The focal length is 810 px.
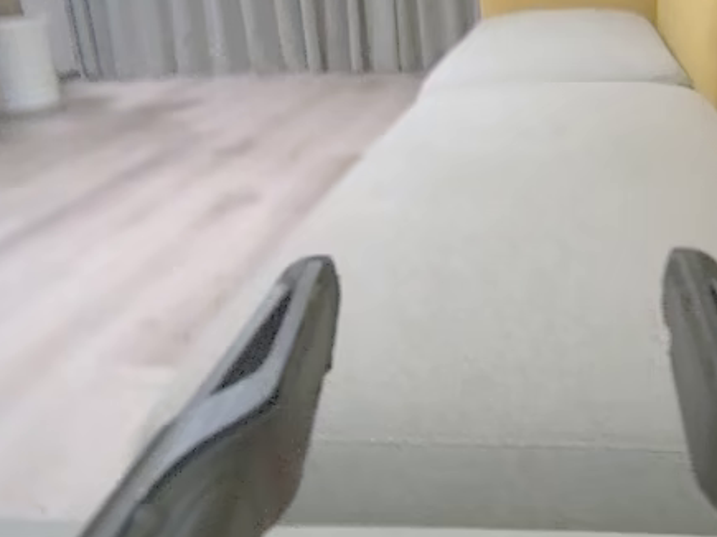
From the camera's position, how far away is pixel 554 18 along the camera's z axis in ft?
7.206

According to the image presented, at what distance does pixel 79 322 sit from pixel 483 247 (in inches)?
39.81

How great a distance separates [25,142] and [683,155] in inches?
94.65

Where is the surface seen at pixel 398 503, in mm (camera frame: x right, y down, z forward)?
(27, 153, 544)

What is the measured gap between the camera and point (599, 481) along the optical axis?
0.508m

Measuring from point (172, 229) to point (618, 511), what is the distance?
156.8 centimetres

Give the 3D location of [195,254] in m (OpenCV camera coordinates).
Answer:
(-0.335, -0.032, 1.788)

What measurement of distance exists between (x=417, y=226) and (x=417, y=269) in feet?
0.323

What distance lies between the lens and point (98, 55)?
3.866m

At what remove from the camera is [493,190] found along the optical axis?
0.864 metres

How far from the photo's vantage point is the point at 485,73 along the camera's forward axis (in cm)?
159.0

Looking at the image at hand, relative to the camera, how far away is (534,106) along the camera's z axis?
4.027 ft

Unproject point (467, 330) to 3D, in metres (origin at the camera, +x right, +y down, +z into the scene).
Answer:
(0.082, 0.047, 0.612)

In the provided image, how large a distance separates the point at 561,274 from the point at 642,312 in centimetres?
8.4

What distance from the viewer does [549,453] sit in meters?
0.519

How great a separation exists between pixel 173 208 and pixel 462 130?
1108 millimetres

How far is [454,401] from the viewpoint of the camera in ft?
1.824

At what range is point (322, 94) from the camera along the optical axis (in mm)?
3183
